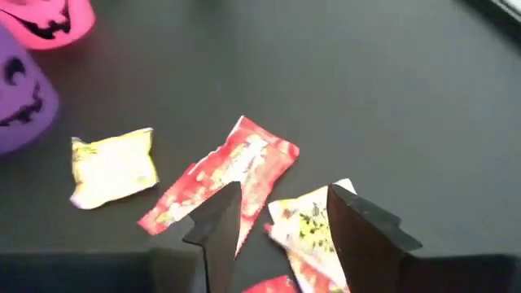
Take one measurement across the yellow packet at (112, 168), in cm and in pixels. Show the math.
Real span ≈ 7.3 cm
Edges: (73, 174), (152, 163)
Apparent span = sqrt((152 - 73)^2 + (174 - 163)^2) = 80 px
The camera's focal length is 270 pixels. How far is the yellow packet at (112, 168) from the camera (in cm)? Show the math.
Depth = focal length * real span / apparent span = 270 * 7.3 / 80 = 24.6 cm
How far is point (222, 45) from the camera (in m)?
0.35
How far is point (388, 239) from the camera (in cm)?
6.3
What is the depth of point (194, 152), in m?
0.26
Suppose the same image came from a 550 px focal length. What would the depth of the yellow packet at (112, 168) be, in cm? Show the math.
Depth = focal length * real span / apparent span = 550 * 7.3 / 80 = 50.2 cm
